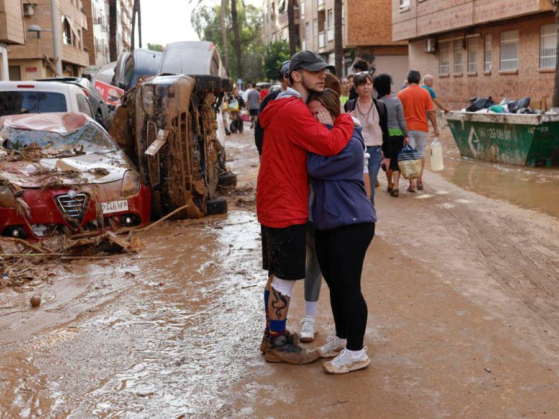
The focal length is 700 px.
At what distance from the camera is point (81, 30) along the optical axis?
183 feet

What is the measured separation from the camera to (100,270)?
22.6 feet

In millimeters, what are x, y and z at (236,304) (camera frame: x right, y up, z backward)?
(-350, -771, -5711)

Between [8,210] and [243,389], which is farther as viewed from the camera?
[8,210]

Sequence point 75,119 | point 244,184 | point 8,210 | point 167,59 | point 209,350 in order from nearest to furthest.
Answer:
point 209,350 → point 8,210 → point 75,119 → point 244,184 → point 167,59

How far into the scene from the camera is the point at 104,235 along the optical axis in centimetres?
752

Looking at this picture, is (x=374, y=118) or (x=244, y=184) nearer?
(x=374, y=118)

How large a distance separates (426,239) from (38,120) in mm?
5231

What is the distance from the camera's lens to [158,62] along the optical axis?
2025 cm

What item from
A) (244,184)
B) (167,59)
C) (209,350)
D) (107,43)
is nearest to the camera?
(209,350)

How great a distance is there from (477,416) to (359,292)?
977mm

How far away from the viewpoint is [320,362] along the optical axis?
444 centimetres

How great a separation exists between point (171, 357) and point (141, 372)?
0.97 feet

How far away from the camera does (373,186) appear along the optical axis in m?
7.14

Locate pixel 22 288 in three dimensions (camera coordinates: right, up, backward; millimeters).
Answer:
(-2299, -706, -6301)

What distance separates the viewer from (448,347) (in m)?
4.55

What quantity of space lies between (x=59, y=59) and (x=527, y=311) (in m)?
25.2

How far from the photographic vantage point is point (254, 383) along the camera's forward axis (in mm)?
4125

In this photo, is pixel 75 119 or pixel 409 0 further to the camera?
pixel 409 0

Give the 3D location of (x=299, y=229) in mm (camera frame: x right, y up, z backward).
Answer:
(120, -118, -4172)

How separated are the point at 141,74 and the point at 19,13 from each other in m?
13.5

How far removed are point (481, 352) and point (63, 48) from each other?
140 feet

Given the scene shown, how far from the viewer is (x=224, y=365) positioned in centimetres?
441
